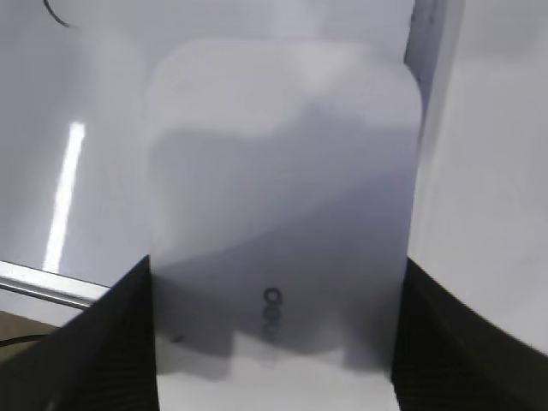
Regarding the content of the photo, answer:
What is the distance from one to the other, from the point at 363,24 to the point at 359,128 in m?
0.190

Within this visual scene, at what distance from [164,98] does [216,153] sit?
0.016m

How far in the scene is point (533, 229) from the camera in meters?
0.260

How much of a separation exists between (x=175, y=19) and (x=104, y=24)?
0.048 meters

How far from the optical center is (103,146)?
11.01 inches

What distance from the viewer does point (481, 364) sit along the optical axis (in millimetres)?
69

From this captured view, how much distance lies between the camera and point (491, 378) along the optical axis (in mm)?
66

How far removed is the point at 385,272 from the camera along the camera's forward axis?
0.324ft

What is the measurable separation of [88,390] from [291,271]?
4.7 cm

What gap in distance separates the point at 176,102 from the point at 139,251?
0.209 metres

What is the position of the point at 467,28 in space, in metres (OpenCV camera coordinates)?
(0.118, -0.100, 0.262)

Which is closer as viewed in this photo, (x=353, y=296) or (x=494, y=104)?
(x=353, y=296)

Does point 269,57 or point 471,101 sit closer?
point 269,57

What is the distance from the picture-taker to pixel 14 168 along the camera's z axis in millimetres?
289

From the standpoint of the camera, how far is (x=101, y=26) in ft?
0.922

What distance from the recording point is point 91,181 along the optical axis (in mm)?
281

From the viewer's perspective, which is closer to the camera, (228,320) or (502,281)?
(228,320)

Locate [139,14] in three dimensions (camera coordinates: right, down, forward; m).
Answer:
(-0.090, -0.116, 0.282)

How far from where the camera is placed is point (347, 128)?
0.300 ft

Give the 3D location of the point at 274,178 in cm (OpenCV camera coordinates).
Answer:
(0.0, -0.3, 9.4)
